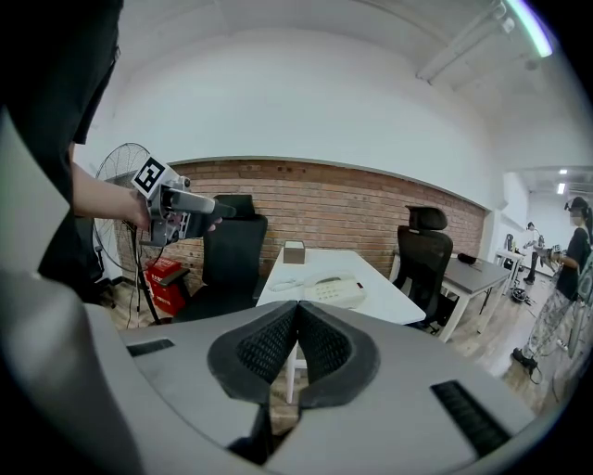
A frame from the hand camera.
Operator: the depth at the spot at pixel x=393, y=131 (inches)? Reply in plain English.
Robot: It's about 36.0 inches away.
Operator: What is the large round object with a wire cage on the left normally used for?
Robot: It is a fan, used for moving air to cool people or a room.
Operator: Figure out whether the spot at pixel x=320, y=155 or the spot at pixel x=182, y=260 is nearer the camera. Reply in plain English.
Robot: The spot at pixel x=320, y=155 is nearer.
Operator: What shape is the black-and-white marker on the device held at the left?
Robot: The marker is square.
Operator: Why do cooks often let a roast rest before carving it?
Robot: Resting helps the meat hold on to its juices when it is cut.
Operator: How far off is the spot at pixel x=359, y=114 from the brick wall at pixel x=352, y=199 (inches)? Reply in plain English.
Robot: The distance is about 28.7 inches.
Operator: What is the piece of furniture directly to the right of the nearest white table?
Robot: It is a black office chair with a headrest.
